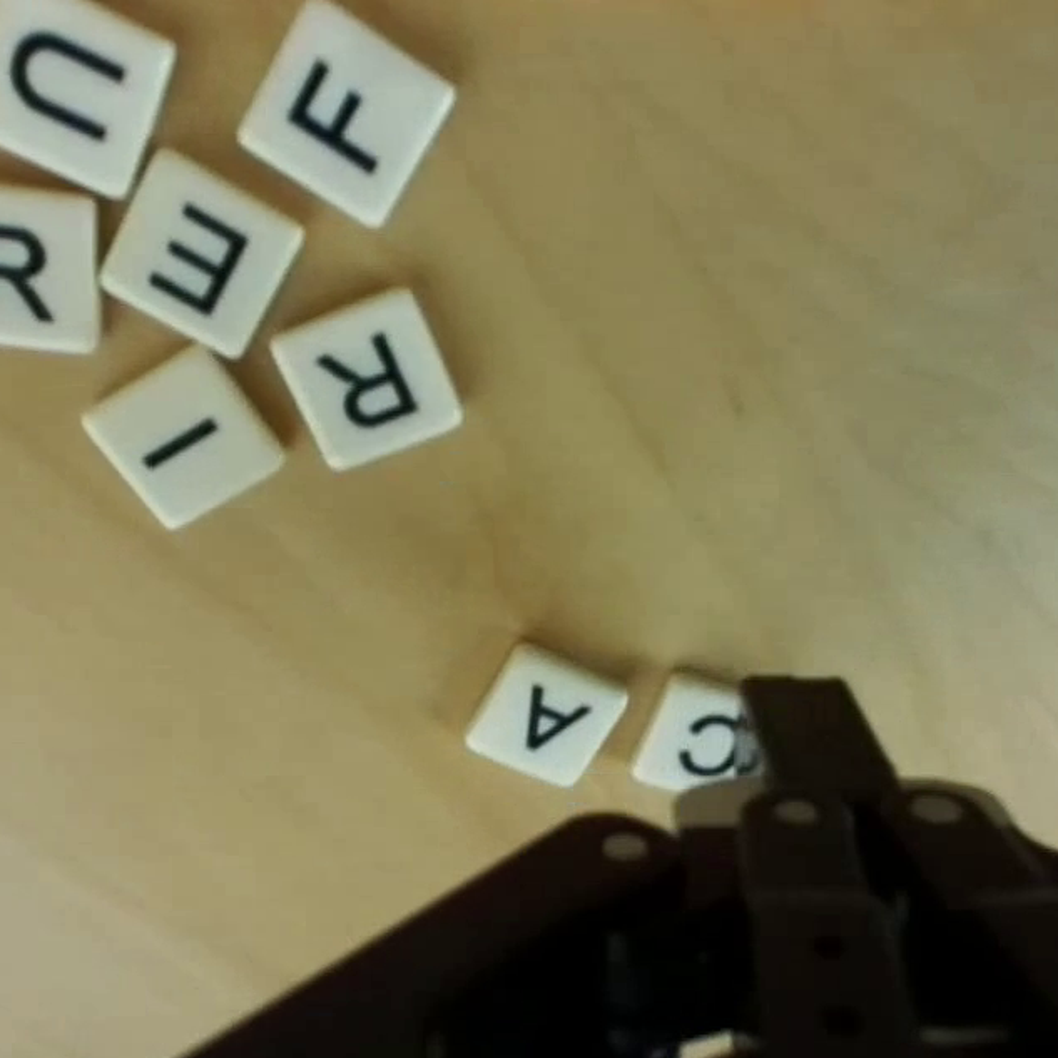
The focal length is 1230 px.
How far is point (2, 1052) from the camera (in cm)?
20.6
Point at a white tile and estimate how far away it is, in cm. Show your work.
Position in the image: (353, 102)
Endpoints: (272, 66), (420, 159)
Size in the image = sqrt((420 - 272)**2 + (159 - 66)**2) = 175 px
Real size ~ 1.9 cm
Distance = focal length * real size / size in the image = 1230 * 1.9 / 175 = 13.4 cm
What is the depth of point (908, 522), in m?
0.18
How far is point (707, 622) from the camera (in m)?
0.18
